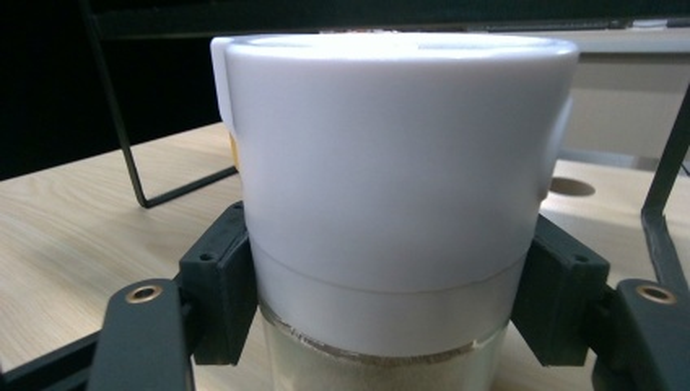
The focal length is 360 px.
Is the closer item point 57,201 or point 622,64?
point 57,201

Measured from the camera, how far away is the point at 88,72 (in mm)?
1094

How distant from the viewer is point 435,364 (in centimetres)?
6.7

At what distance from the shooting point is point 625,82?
1.271 m

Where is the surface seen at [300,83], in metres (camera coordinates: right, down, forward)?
(-0.006, -0.015, 0.049)

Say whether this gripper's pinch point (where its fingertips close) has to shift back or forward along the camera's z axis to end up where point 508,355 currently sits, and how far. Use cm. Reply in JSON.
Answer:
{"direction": "forward", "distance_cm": 6.1}

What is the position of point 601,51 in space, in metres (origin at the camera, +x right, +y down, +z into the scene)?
(0.921, -0.517, 1.258)

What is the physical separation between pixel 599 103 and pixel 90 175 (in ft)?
5.259

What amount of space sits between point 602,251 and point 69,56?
4.444 feet

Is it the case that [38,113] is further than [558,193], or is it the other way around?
[38,113]

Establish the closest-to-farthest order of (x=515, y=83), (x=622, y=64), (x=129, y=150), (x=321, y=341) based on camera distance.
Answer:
(x=515, y=83) < (x=321, y=341) < (x=129, y=150) < (x=622, y=64)

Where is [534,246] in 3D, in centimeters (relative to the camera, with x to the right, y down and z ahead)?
(4.2, 1.1, 7.7)

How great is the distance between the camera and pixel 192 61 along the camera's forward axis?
53.63 inches

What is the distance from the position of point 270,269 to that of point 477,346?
44 mm

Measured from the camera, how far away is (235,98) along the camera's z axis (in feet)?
0.198

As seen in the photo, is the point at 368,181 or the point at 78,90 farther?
the point at 78,90

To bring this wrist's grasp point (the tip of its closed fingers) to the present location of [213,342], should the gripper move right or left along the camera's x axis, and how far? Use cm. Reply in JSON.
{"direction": "left", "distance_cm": 3.6}

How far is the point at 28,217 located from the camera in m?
0.323

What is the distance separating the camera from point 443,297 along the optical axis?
2.41 inches

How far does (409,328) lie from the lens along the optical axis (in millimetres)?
63

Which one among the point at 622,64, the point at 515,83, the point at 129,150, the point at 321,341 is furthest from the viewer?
the point at 622,64

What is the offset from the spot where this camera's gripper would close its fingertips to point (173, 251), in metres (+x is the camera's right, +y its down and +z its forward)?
(-0.138, 0.036, 0.155)

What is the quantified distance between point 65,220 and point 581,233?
0.438 meters

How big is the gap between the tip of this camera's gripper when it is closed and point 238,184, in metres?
0.297

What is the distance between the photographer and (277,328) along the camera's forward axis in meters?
0.074

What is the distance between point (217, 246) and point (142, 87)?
138.9cm

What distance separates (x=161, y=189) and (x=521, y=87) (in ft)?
1.290
